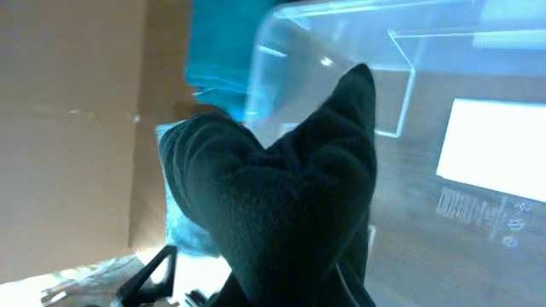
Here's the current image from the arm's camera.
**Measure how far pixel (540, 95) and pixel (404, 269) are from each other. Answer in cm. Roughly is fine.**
roughly 19 centimeters

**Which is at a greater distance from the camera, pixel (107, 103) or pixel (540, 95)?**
pixel (107, 103)

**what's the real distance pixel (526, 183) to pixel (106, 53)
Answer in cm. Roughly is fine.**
roughly 80 centimeters

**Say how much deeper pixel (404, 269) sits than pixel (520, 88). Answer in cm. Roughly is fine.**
roughly 6 centimeters

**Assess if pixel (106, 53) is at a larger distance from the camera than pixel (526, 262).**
yes

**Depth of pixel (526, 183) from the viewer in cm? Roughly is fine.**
roughly 22 centimeters

